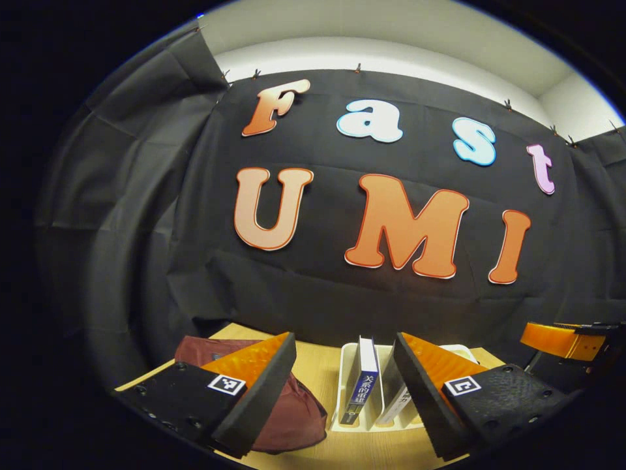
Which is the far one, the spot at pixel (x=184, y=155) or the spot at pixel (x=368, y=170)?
spot at pixel (x=184, y=155)
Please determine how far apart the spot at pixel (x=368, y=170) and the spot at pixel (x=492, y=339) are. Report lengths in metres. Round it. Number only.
0.95
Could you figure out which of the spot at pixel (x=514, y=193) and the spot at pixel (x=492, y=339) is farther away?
spot at pixel (x=492, y=339)
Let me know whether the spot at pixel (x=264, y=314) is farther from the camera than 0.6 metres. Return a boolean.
true
